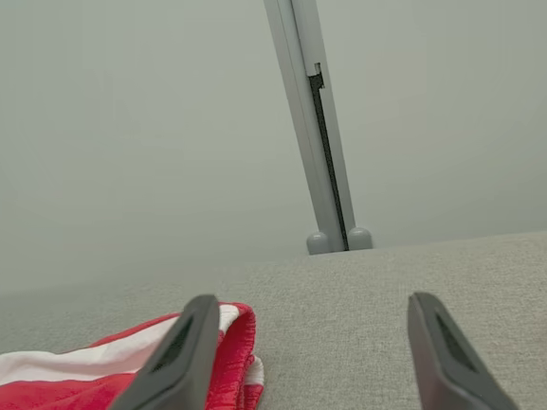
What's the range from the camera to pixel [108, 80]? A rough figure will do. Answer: 29 inches
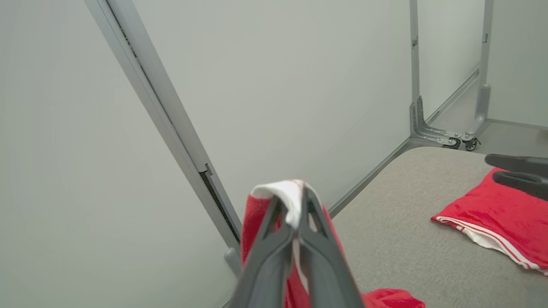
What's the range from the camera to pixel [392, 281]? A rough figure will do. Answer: 17 inches
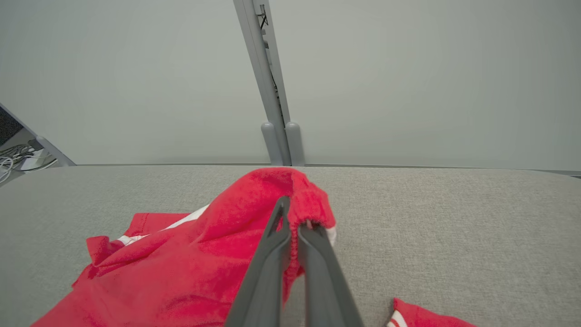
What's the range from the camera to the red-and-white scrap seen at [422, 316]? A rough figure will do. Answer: 7 inches
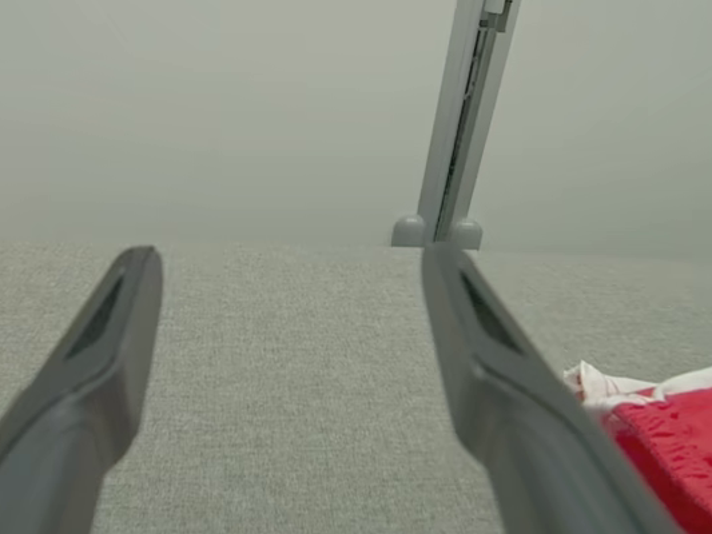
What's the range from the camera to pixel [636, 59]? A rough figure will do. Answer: 29 inches
